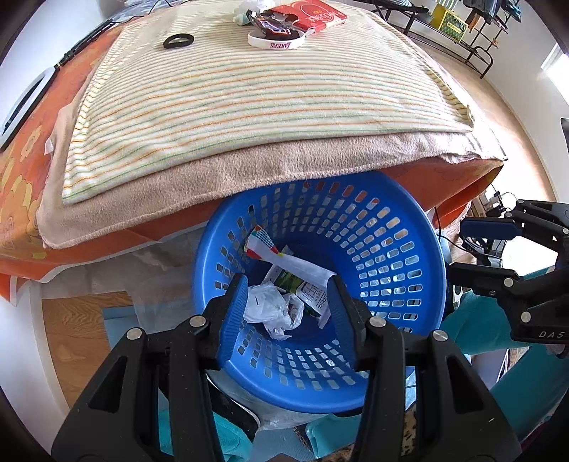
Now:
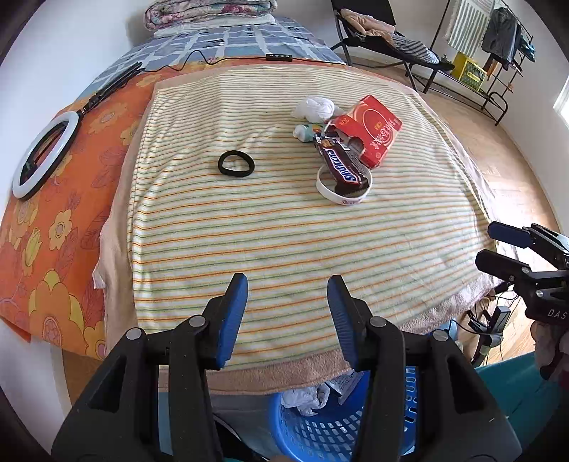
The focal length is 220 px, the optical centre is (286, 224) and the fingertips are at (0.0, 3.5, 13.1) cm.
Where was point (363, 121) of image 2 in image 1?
[301, 8]
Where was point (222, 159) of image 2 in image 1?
[167, 40]
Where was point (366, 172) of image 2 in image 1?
[299, 32]
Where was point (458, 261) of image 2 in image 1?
[421, 109]
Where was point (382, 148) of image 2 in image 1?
[319, 22]
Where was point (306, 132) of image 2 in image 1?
[245, 18]
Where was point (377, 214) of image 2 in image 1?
[310, 55]
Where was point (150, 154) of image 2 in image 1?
[112, 58]
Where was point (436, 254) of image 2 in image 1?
[388, 94]
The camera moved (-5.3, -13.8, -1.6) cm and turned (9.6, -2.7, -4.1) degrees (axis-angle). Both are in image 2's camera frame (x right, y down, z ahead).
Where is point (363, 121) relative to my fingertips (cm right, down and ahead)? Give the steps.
Same point in image 1: (301, 8)
Lens distortion: too large to triangulate
Depth: about 27.0 cm
Right of the camera: about 10.9 cm
Down from the camera: about -14.5 cm
From the fingertips = (right, down, depth) - fingertips = (10.9, -14.5, 27.0) - (0.0, 3.5, 13.1) = (10.9, -18.0, 13.9) cm
Is that point where the fingertips would close? no
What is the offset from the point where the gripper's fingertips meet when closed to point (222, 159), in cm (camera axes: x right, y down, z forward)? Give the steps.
Same point in image 1: (167, 40)
Lens distortion: too large to triangulate
Depth: about 23.2 cm
Right of the camera: about -7.2 cm
Down from the camera: about -7.3 cm
From the fingertips = (right, down, depth) - fingertips = (-7.2, -7.3, 23.2) - (0.0, 3.5, 13.1) = (-7.2, -10.8, 10.1) cm
Is that point where the fingertips would close? no
